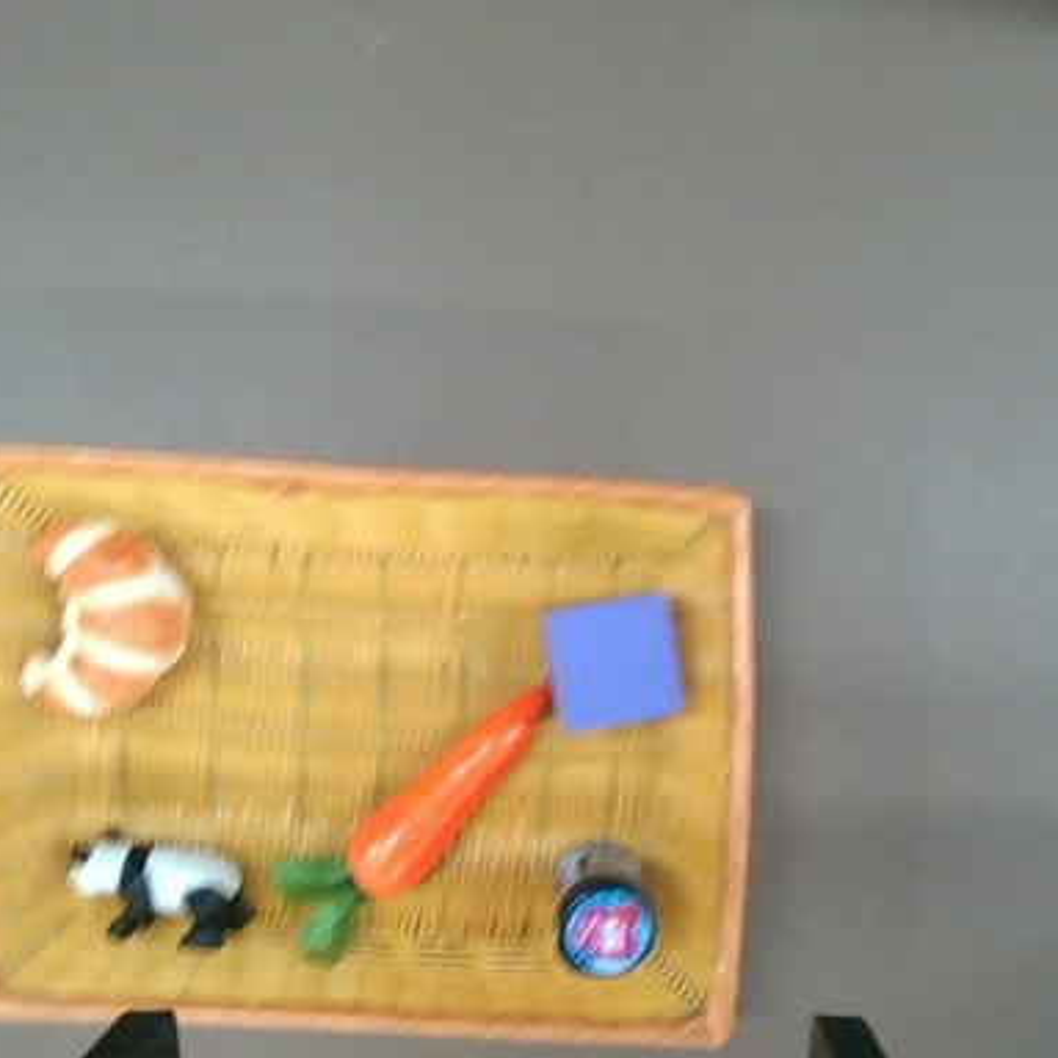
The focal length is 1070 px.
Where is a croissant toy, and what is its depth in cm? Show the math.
Pixel: (125, 600)
Edge pixels: (99, 712), (116, 525)
Size in pixels = √((116 − 99)² + (712 − 525)²) = 188 px
Real size ≈ 9.5 cm
Depth = focal length × real size / size in pixels = 1070 × 9.5 / 188 = 54.1 cm
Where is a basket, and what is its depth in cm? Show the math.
Pixel: (371, 600)
Edge pixels: (329, 1028), (351, 471)
Size in pixels = √((351 − 329)² + (1028 − 471)²) = 557 px
Real size ≈ 27.5 cm
Depth = focal length × real size / size in pixels = 1070 × 27.5 / 557 = 52.8 cm
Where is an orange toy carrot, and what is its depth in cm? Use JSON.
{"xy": [407, 835], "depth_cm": 55.2}
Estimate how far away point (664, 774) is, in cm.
58.1
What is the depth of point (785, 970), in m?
0.614
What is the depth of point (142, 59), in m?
0.557
